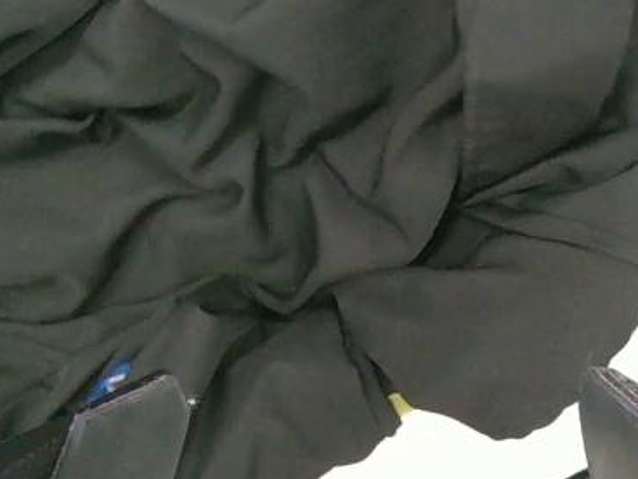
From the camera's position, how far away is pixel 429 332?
0.681 feet

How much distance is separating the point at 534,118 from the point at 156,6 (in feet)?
0.403

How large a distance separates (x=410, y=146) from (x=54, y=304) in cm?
18.1

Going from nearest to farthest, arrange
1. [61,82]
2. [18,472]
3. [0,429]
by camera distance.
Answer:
[18,472], [61,82], [0,429]

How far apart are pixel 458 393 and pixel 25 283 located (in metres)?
0.194

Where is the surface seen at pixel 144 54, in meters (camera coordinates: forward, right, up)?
(0.245, -0.058, 0.062)

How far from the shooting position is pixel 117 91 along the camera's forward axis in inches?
10.03

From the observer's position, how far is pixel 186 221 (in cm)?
29.2

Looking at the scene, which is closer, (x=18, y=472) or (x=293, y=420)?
(x=18, y=472)

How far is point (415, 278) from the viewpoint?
22.4 centimetres

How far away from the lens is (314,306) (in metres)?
0.265

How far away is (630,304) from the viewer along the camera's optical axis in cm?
20.4

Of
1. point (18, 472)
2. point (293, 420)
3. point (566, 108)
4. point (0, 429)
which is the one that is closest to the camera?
point (18, 472)

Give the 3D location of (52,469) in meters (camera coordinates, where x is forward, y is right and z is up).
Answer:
(0.098, -0.037, -0.032)

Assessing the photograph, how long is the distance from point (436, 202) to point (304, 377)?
7.2 cm

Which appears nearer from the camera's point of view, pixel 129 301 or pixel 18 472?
pixel 18 472

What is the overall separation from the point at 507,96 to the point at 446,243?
71mm

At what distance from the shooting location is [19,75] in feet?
0.882

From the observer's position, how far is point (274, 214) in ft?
0.945

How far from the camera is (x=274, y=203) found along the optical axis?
0.287 meters

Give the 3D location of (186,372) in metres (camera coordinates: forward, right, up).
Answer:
(0.239, -0.045, -0.046)

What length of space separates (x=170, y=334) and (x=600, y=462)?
0.166 meters

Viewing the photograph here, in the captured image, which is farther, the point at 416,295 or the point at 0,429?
the point at 0,429
